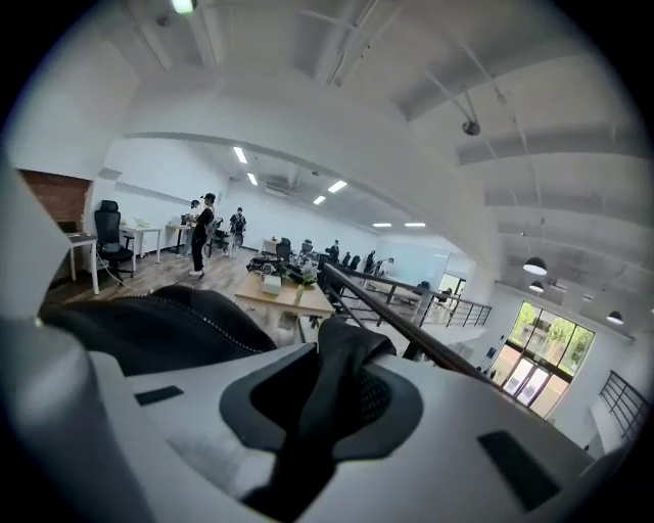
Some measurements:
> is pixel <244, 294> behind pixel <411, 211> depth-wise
No
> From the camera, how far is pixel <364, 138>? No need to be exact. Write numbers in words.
Five feet
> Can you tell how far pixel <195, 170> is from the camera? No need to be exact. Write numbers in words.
Ten feet
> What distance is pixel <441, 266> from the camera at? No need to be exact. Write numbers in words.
Fourteen feet
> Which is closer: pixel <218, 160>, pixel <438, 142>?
Pixel <438, 142>
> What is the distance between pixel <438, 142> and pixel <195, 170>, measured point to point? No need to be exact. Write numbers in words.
Nineteen feet
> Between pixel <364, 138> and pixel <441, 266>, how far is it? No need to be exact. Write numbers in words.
Fifteen feet
